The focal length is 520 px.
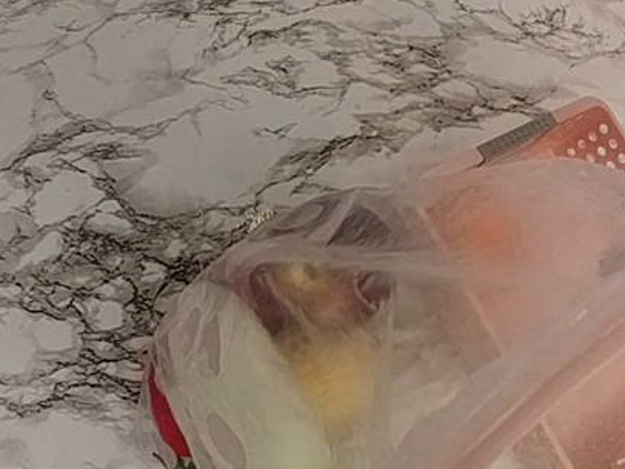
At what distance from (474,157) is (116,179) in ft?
0.859

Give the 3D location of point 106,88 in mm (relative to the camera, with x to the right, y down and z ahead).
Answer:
(-171, -121, 398)

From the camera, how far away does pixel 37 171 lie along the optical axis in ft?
1.216

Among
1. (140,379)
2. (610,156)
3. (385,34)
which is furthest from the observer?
(385,34)

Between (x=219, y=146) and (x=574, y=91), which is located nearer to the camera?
(x=219, y=146)

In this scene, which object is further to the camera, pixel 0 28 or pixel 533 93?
pixel 533 93

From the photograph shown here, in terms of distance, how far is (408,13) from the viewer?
1.537 ft

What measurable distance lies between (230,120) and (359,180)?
11.4 cm

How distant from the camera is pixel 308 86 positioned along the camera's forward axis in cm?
42.6

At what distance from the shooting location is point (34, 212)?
361 millimetres

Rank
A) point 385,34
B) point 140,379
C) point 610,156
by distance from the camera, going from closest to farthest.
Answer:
point 140,379 → point 610,156 → point 385,34

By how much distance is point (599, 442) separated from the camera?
361mm

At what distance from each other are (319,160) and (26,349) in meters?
0.265

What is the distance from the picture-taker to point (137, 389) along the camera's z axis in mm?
338

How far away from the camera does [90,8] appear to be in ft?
1.373

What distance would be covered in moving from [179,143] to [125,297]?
125mm

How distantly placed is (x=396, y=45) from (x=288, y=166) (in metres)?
0.162

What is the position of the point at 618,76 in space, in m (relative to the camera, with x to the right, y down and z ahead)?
(0.341, -0.187, 0.501)

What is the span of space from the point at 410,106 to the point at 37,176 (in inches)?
12.31

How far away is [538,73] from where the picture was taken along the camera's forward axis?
477 mm

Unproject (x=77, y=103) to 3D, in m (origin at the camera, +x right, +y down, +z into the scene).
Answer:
(-0.194, -0.108, 0.391)

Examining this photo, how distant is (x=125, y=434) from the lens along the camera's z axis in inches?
12.91

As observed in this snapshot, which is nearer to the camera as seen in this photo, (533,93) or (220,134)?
(220,134)
